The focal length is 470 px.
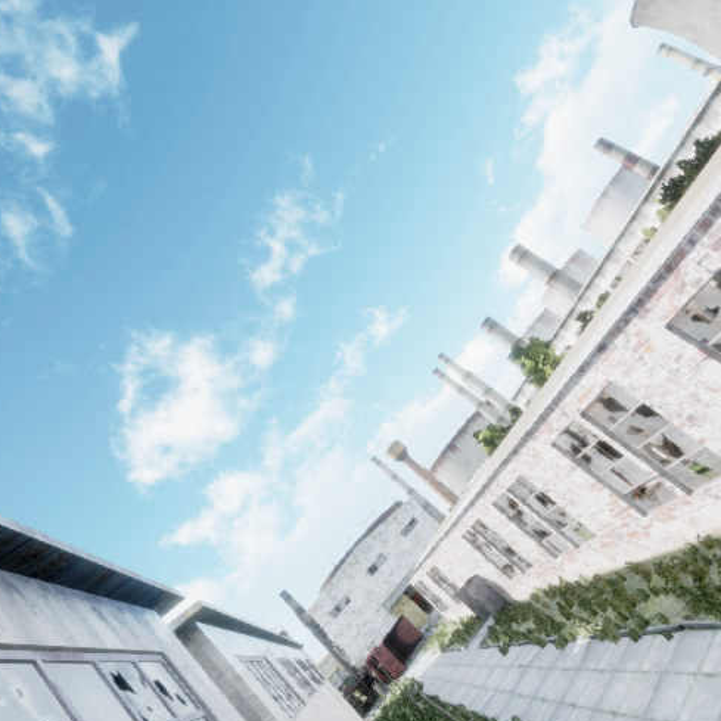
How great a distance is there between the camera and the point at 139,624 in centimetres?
706

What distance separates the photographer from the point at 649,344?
916 cm

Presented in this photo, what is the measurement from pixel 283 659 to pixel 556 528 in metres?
14.0

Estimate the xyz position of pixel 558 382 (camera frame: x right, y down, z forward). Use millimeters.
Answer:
(5957, 694, 13691)

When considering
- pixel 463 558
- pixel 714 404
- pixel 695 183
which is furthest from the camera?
pixel 463 558

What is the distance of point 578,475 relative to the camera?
527 inches

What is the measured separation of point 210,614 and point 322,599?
49232 millimetres

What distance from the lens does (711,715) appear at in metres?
6.88

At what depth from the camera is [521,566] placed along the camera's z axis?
20874 millimetres

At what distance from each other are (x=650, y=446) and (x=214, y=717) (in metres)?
14.4

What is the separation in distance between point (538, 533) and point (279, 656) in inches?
571

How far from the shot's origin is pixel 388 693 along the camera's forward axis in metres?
39.9

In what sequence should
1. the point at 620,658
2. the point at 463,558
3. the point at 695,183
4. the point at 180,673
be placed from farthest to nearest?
the point at 463,558, the point at 695,183, the point at 620,658, the point at 180,673

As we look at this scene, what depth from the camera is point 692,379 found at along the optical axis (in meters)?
8.91

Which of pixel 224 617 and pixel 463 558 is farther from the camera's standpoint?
pixel 463 558

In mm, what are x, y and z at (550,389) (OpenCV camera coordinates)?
(6179, 984, 14748)

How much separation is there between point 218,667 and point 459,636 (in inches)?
881

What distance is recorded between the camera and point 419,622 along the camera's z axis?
53256 millimetres

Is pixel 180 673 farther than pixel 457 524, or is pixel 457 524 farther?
pixel 457 524

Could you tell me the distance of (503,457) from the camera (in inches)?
635

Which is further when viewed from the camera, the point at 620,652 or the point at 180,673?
the point at 620,652

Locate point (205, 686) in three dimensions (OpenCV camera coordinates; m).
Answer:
(-2.41, 5.16, 7.32)

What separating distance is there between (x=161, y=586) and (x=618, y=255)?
48.4 metres
